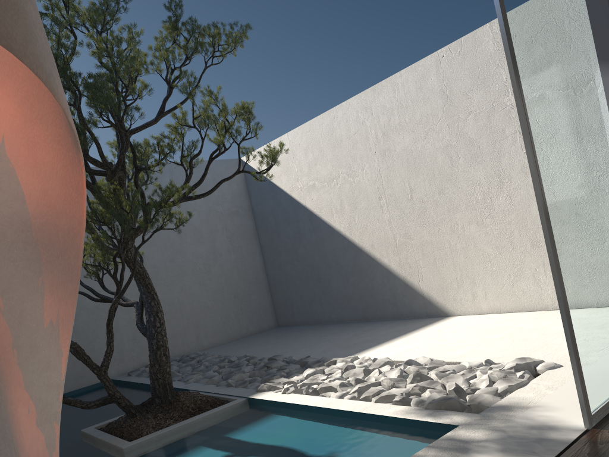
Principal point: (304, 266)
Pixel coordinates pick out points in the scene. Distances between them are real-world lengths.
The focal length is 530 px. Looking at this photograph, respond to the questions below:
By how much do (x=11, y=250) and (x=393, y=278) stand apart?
6.19 m

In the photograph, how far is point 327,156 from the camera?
22.5 ft

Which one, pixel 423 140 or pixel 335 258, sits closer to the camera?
pixel 423 140

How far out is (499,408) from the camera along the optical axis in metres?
2.71

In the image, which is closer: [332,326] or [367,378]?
[367,378]

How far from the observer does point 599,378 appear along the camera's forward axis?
7.77 feet

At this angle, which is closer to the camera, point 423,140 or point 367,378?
point 367,378

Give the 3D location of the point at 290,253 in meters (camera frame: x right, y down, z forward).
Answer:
(-0.21, -0.19, 7.84)

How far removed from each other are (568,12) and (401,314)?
164 inches

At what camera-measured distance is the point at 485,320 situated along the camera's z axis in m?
5.15

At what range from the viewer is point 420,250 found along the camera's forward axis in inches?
236

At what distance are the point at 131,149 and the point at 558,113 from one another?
2694 millimetres

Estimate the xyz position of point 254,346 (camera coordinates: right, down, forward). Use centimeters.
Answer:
(-65, 103, 686)

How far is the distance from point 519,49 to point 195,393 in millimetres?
3413

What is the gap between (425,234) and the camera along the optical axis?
590 centimetres

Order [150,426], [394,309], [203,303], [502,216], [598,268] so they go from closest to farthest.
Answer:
[598,268] → [150,426] → [502,216] → [394,309] → [203,303]

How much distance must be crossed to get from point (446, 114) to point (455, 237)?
1.27 meters

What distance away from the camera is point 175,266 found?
7476 mm

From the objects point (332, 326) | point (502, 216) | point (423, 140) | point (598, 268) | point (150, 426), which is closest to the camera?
point (598, 268)

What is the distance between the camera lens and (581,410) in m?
2.25

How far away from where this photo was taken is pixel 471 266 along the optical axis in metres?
5.52

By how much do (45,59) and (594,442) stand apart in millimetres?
2389

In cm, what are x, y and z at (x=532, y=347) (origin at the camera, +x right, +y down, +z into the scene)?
(163, 58, 375)
